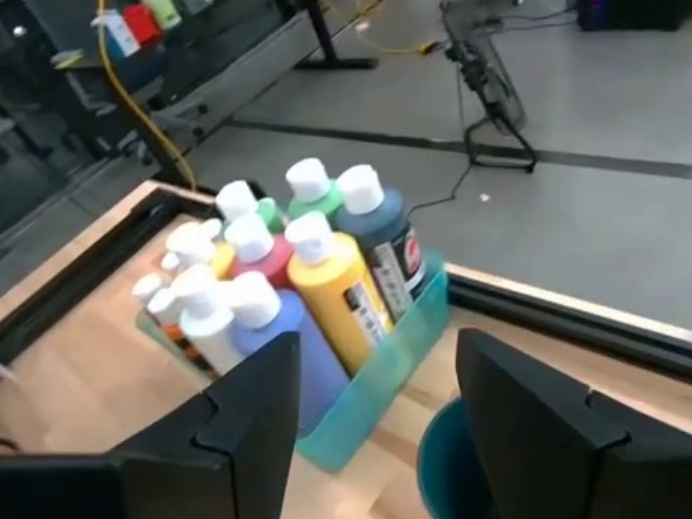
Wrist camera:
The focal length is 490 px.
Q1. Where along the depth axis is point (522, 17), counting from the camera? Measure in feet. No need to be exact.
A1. Roughly 9 feet from the viewpoint.

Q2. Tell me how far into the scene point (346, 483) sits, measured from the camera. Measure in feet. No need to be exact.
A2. It's roughly 1 foot from the lens.

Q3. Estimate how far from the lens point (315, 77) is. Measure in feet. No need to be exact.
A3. Close to 11 feet.

